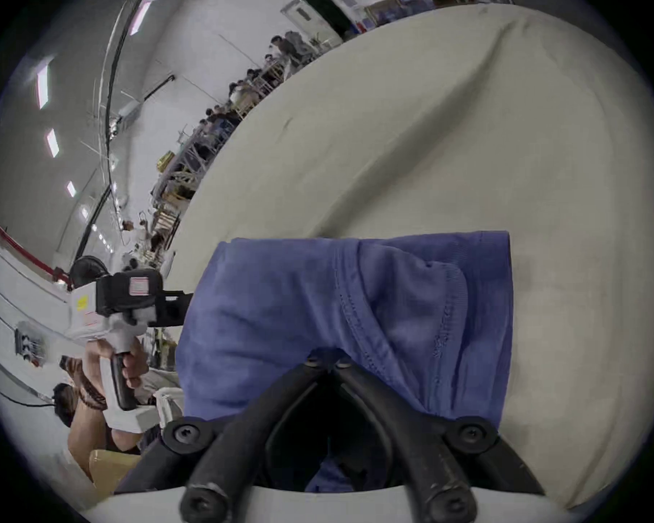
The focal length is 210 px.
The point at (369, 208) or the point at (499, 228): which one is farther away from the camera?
the point at (369, 208)

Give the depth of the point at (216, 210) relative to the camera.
465 millimetres

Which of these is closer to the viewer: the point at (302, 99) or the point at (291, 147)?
the point at (291, 147)

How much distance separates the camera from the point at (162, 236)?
3150 millimetres

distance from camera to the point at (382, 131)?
185 millimetres

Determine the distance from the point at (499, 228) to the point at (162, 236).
4528 millimetres

